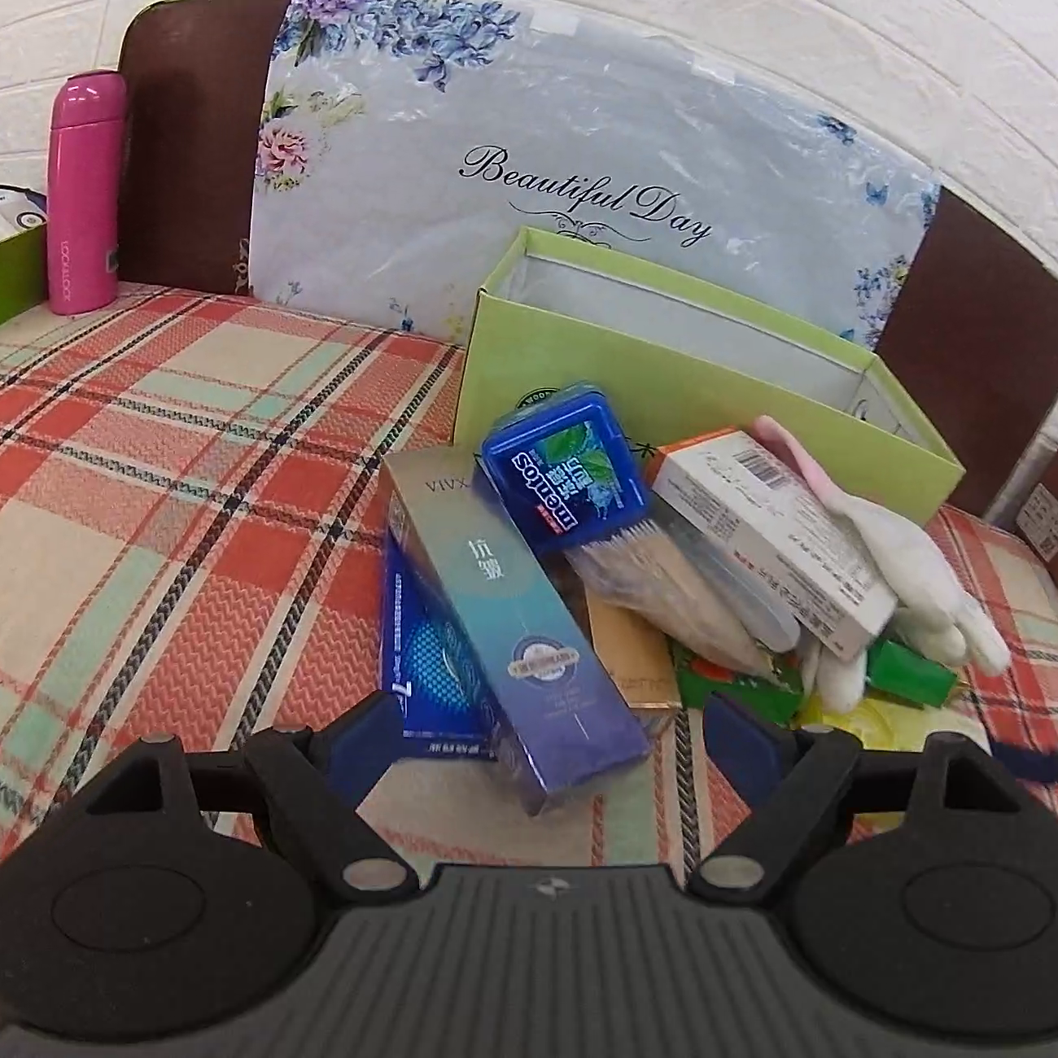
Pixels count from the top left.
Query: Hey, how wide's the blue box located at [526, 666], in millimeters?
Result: 41 mm.
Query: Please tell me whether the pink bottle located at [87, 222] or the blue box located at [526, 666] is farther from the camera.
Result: The pink bottle.
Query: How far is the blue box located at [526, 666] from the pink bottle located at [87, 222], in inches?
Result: 18.0 in.
